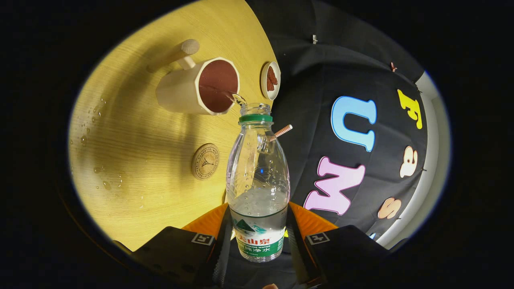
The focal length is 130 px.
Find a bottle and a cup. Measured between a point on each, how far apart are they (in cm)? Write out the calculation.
Bottle: at (258, 171), depth ~ 10.0 cm
Cup: at (188, 95), depth ~ 11.4 cm
Gap in the image plane ~ 11.4 cm
Depth gap = 11.4 - 10.0 = 1.4 cm
Distance = sqrt(gap in the image plane**2 + depth gap**2) = sqrt(11.4**2 + 1.4**2) = 11.5 cm
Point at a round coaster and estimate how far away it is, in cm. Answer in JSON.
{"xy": [206, 157], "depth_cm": 26.6}
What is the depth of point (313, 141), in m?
0.61
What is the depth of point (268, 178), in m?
0.10
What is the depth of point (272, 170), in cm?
10.1
